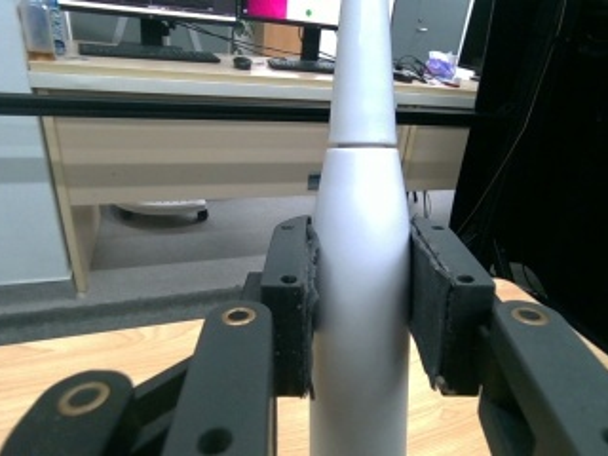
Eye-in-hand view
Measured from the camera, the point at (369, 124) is 4 in away.
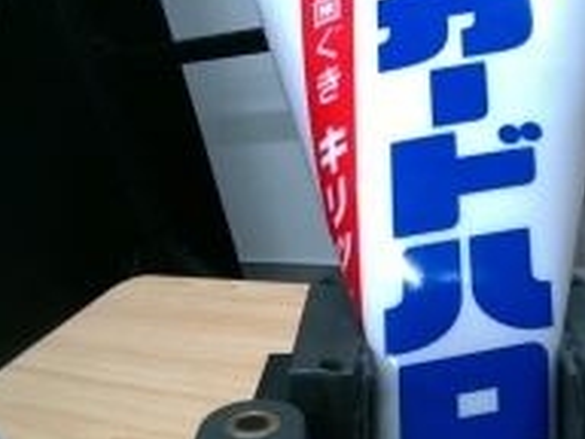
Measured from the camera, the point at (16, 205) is 52 in away.
